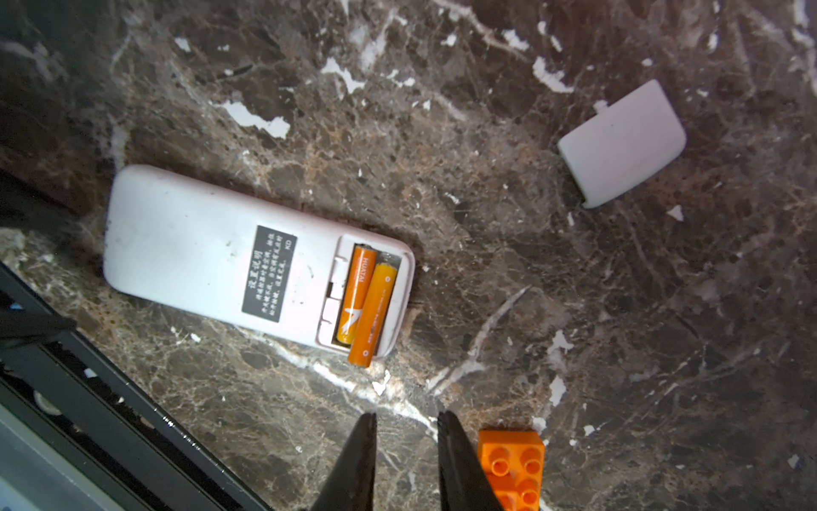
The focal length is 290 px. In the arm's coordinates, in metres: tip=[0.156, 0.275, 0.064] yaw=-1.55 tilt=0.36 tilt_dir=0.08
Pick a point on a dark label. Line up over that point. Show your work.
Dark label: pixel (270, 261)
Going straight down, the gripper lands at: (404, 357)
Offset right in the image ~ -0.057 m
Offset up in the image ~ 0.048 m
Image right, in the arm's axes = (cos(yaw), sin(yaw)) = (cos(-1.55), sin(-1.55)) = (0.021, -1.000)
Image up, in the arm's axes = (-sin(yaw), cos(yaw)) = (1.000, 0.021)
Move = offset right * image right + offset up * image up = -0.057 * (0.021, -1.000) + 0.048 * (1.000, 0.021) = (0.047, 0.058) m
Goal = tip + move = (0.156, 0.275) + (0.047, 0.058) = (0.203, 0.333) m
Length of the move = sqrt(0.047**2 + 0.058**2) = 0.075 m
Lined up before the move (within 0.02 m)? 0.075 >= 0.02, so no
